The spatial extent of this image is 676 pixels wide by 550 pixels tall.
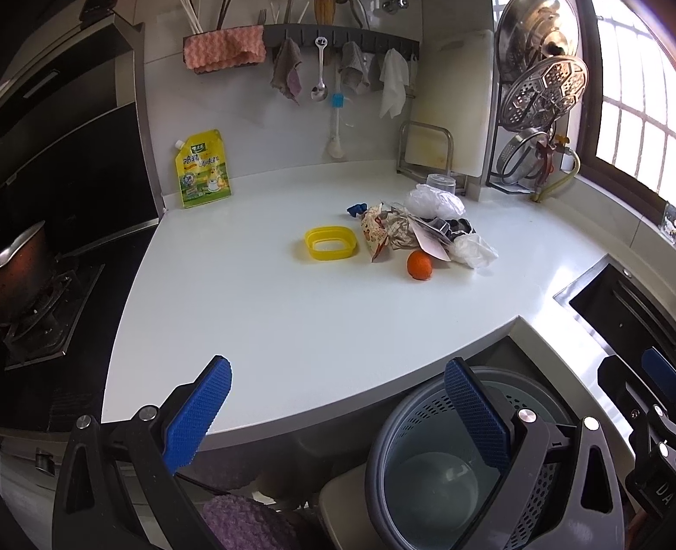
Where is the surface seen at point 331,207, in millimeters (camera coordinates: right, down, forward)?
(-14, -136, 518)

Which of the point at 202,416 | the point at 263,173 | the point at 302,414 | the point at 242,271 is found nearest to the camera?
the point at 202,416

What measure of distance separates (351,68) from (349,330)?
1.863ft

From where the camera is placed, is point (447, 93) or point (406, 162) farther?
point (406, 162)

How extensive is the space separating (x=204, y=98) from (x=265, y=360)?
0.602m

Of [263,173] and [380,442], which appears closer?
[380,442]

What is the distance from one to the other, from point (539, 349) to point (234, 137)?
72.6cm

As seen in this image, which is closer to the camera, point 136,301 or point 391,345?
point 391,345

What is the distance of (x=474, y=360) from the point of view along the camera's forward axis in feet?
1.016

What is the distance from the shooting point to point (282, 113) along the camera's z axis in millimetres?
560

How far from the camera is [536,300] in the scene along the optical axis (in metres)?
0.295

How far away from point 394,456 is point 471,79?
29.95 inches

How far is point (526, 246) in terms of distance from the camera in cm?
41.5

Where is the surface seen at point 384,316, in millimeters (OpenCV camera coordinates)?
(50, 44, 279)

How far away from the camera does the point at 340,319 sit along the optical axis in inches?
10.87

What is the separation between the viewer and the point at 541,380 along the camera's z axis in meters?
0.248

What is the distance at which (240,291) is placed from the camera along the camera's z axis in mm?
311

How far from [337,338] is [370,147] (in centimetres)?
62.2

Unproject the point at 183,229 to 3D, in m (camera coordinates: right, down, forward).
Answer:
(-0.313, -0.095, 0.466)

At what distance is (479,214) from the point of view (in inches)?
20.56

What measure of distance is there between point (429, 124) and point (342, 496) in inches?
33.79

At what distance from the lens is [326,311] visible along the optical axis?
11.24 inches

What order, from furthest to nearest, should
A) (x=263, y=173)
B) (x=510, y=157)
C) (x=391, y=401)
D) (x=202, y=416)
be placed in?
(x=263, y=173)
(x=510, y=157)
(x=391, y=401)
(x=202, y=416)
